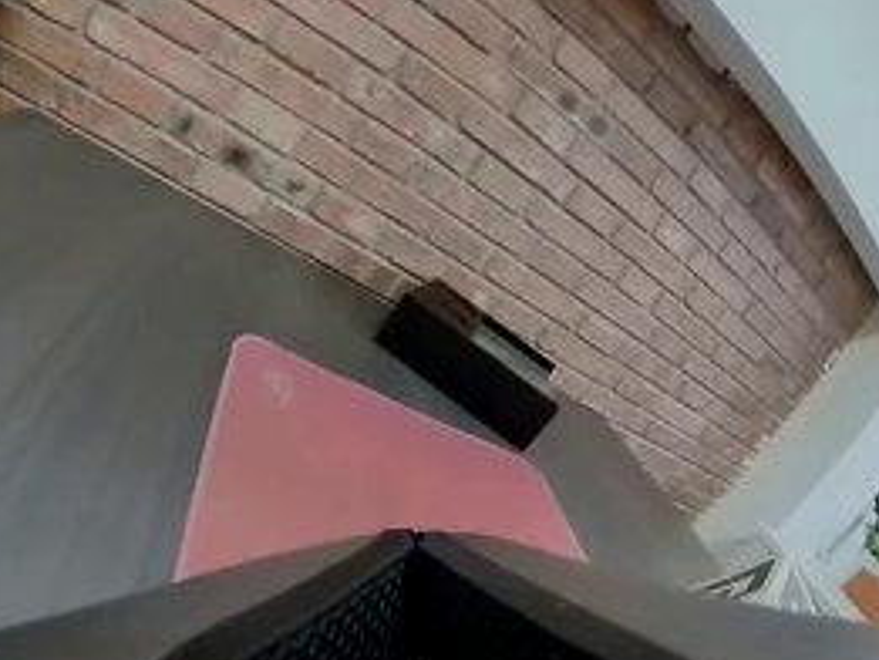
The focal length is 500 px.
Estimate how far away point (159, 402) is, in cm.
32.9
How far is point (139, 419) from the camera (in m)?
0.30
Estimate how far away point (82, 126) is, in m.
0.64
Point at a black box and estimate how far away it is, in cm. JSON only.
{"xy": [439, 335], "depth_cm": 64.0}
